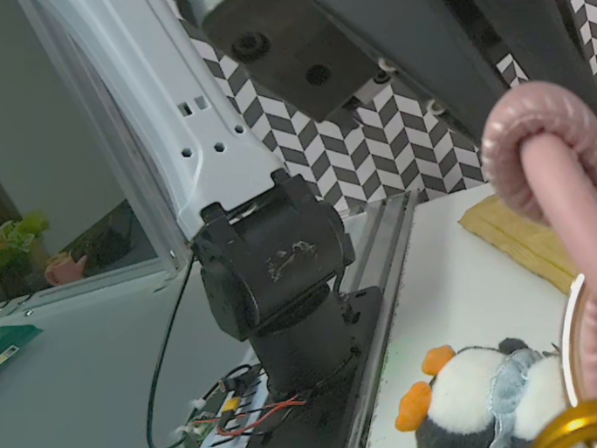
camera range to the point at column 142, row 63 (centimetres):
38.9
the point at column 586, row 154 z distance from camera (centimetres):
8.2
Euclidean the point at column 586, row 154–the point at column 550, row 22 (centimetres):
3.1
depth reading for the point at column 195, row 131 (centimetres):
38.7
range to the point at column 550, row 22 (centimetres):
10.0
